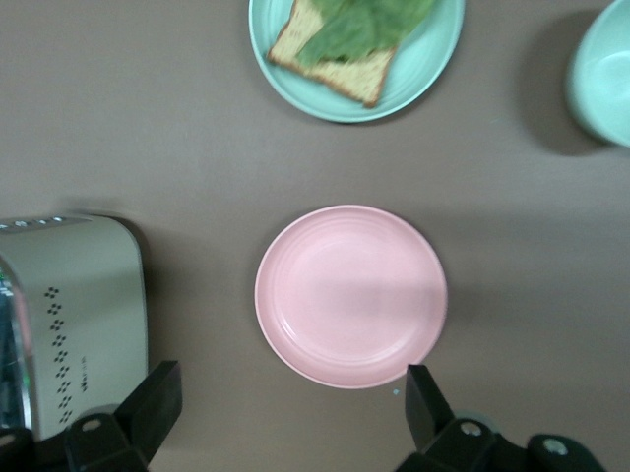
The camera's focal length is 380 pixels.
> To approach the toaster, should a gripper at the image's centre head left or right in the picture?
Left
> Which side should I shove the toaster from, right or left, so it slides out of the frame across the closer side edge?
Right
